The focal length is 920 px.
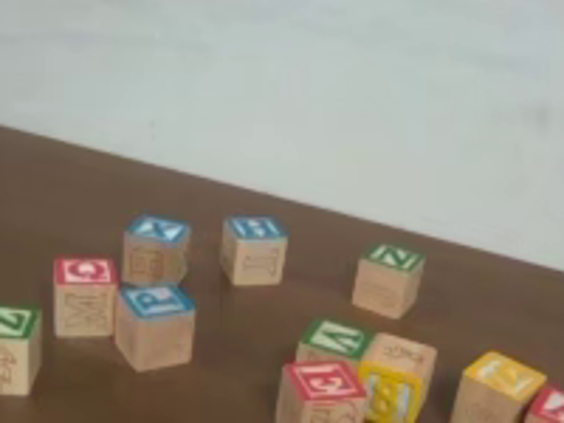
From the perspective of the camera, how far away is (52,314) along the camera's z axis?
0.477 meters

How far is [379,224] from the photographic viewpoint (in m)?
0.648

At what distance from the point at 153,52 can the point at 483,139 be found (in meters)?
0.240

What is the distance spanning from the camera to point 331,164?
649 mm

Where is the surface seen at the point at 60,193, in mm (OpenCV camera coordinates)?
(-152, -12, 624)

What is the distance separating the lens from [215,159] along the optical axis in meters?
0.678

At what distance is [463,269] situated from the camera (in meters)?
0.596

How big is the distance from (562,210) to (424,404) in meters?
0.215

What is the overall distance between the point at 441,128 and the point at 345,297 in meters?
0.146

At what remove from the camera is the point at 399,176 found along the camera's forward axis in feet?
2.083

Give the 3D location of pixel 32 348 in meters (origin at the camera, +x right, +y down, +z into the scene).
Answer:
(-0.113, 0.062, 0.405)

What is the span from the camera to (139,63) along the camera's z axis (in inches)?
26.53

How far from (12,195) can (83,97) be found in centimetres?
12.1

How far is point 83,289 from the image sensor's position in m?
0.452

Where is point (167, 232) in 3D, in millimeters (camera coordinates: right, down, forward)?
(-65, 13, 514)

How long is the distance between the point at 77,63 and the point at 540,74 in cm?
33.1

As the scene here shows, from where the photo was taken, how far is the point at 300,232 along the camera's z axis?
615 mm
